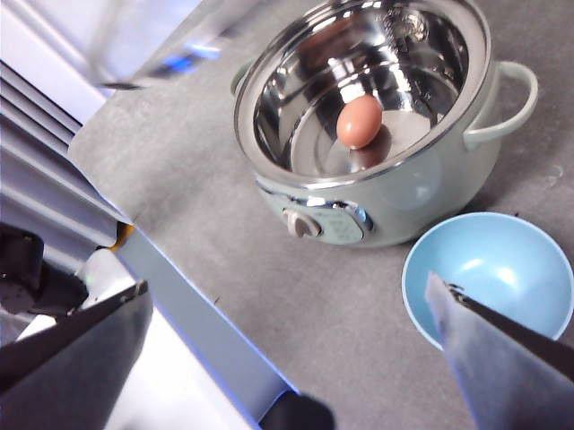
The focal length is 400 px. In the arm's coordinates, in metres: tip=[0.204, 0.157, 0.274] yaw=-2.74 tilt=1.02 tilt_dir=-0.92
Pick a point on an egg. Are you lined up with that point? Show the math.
Egg: pixel (359, 121)
Going straight down, the gripper lands at: (410, 414)
Offset right in the image ≈ 0.002 m
Offset up in the image ≈ 0.252 m
Image right, in the arm's axes = (cos(yaw), sin(yaw)) = (cos(-2.74), sin(-2.74)) = (-0.920, -0.391)
Image up, in the arm's axes = (-sin(yaw), cos(yaw)) = (0.391, -0.920)
Move = offset right · image right + offset up · image up = 0.002 · (-0.920, -0.391) + 0.252 · (0.391, -0.920) = (0.097, -0.233) m
Target = tip + move = (0.204, 0.157) + (0.097, -0.233) = (0.301, -0.076) m
Distance to move = √(0.097² + (-0.233)²) = 0.252 m
Lined up (within 0.02 m)? 0.252 ≥ 0.02, so no
